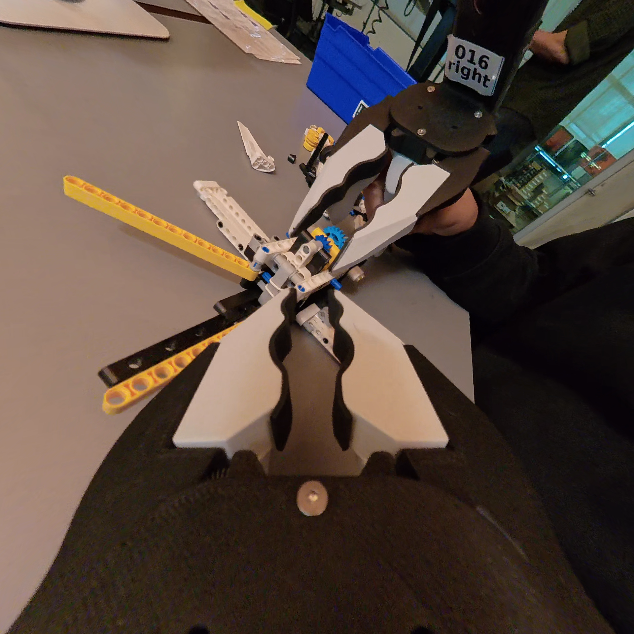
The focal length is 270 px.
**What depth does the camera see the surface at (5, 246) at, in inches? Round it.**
I'd estimate 5 inches.

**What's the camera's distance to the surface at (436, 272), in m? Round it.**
Roughly 0.35 metres.

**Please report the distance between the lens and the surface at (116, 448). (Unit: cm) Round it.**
I'd estimate 6 centimetres.

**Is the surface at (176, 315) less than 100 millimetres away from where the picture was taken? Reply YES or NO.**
NO

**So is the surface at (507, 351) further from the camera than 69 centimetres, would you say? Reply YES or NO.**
NO

